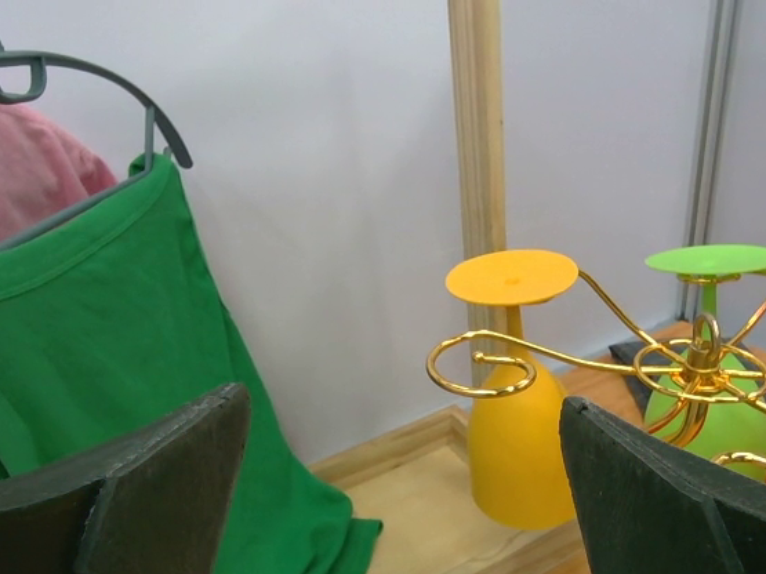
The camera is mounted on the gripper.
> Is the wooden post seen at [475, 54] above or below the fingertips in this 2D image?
Above.
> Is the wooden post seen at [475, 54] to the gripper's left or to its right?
Right.
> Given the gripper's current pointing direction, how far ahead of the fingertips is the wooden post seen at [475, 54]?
35.1 centimetres.
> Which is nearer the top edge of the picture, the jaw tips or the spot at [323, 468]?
The jaw tips.
